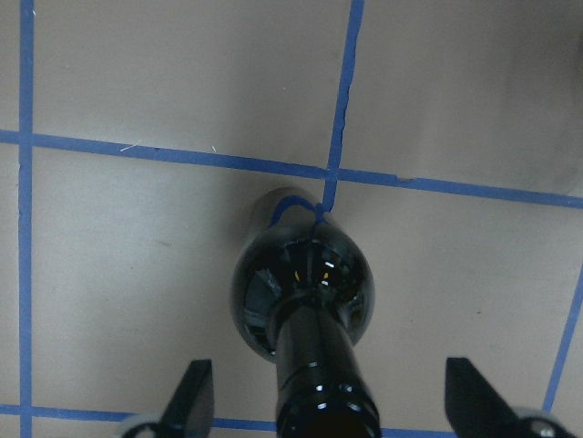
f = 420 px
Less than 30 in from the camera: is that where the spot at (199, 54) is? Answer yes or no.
yes
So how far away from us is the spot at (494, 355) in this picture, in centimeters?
Roughly 39.4 cm.
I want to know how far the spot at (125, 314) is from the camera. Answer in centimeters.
36.2 cm or so.
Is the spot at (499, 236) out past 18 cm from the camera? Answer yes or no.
yes
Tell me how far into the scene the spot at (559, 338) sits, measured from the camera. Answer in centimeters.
Looks like 39.5 cm.
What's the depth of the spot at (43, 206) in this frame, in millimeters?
Maybe 338 mm.
